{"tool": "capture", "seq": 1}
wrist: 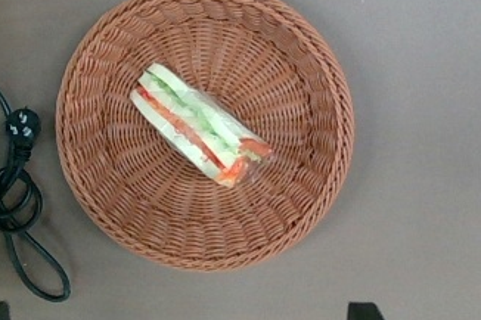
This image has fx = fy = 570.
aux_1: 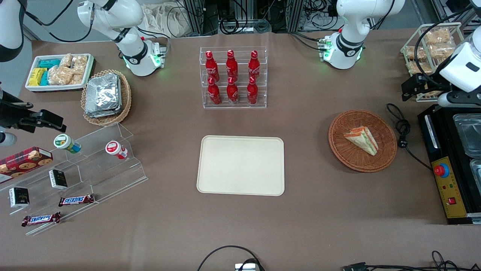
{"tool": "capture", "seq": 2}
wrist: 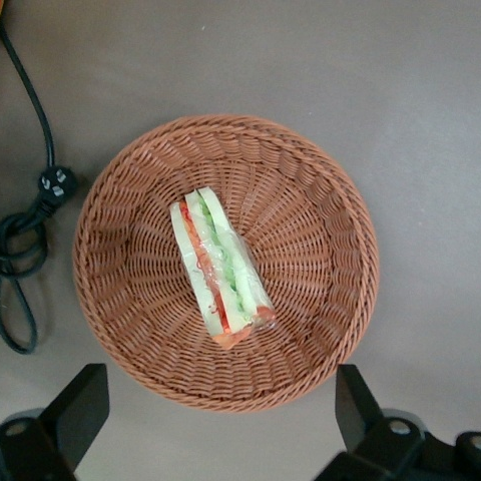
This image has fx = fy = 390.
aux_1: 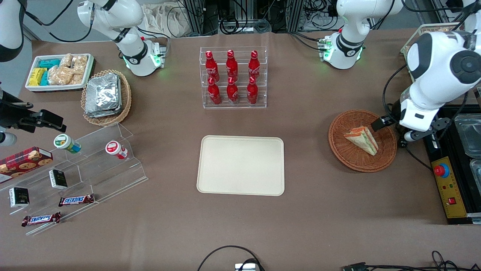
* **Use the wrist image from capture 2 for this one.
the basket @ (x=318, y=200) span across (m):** 0.288
